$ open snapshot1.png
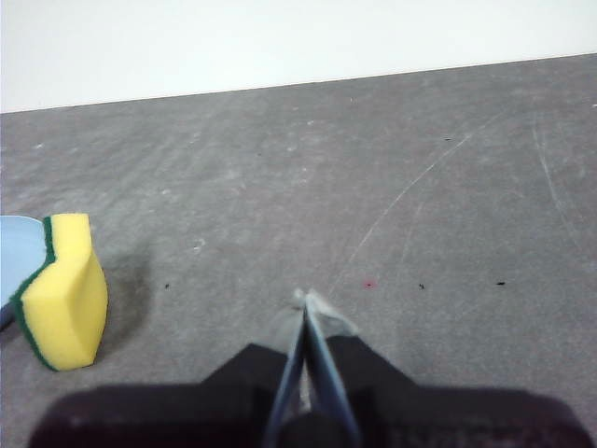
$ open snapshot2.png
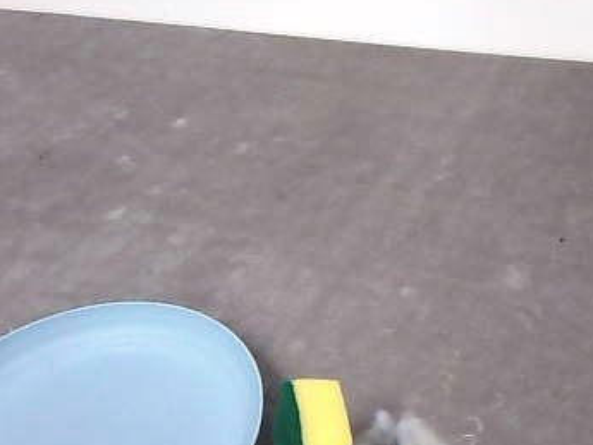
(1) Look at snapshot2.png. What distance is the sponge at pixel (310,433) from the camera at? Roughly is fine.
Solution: roughly 14in
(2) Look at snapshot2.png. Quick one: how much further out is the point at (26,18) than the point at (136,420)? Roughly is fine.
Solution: roughly 22in
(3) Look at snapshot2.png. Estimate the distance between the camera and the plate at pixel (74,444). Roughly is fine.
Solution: roughly 18in
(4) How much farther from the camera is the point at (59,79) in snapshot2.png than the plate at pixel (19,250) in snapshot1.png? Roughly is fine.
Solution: 18in
